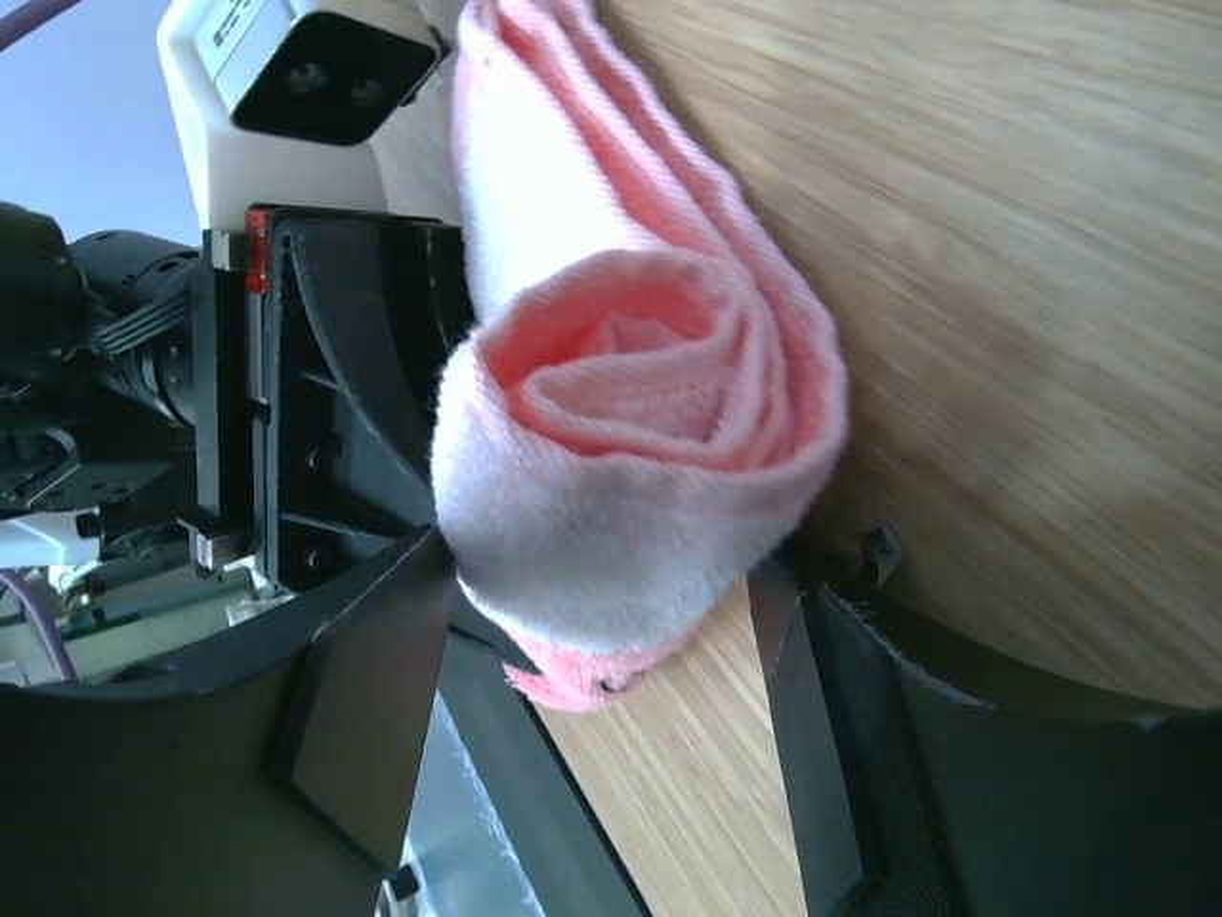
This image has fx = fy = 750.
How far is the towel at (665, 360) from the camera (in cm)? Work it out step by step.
Physical size ≈ 6.3 cm
Opposite edges: (457, 348), (844, 371)
Apparent size = sqrt((844 - 457)^2 + (371 - 348)^2) = 388 px
Distance = focal length * physical size / apparent size = 750 * 6.3 / 388 = 12.2 cm
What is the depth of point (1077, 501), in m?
0.10
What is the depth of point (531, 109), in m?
0.16
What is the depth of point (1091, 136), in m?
0.09
